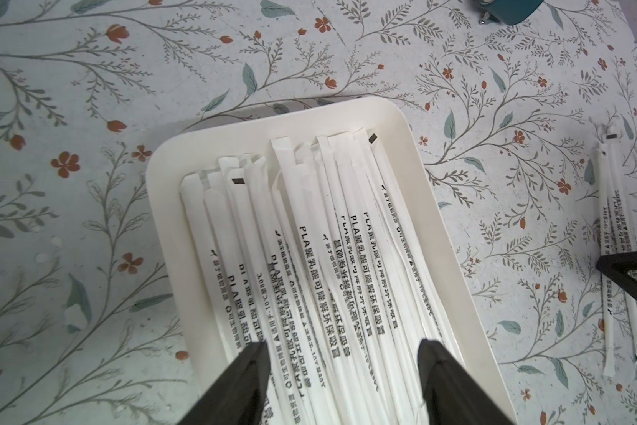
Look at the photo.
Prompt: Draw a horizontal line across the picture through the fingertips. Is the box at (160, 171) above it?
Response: yes

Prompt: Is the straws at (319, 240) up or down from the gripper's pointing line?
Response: down

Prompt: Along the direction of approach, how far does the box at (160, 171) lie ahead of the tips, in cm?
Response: 9.2 cm

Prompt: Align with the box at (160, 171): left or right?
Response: left

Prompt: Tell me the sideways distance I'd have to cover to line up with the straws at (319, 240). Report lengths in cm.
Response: 2.7 cm to the left

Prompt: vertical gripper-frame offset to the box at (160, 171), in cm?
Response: 3.4 cm up

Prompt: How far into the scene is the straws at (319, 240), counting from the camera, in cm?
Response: 19.8 cm

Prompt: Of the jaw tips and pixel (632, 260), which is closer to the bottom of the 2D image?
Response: the jaw tips

